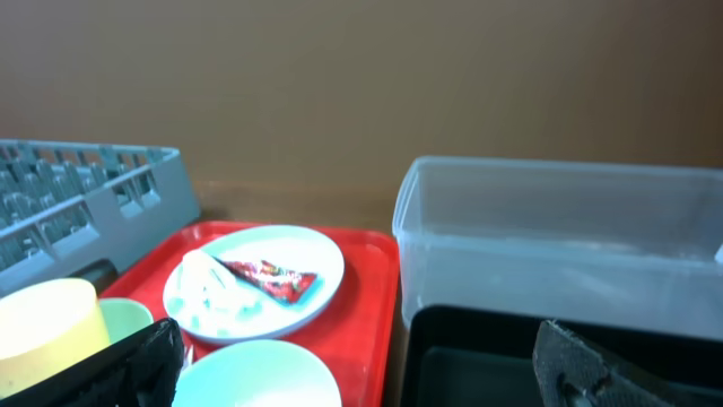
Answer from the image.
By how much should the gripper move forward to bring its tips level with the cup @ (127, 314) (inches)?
6.5
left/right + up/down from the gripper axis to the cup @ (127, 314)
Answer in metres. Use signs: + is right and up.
-0.196, -0.142
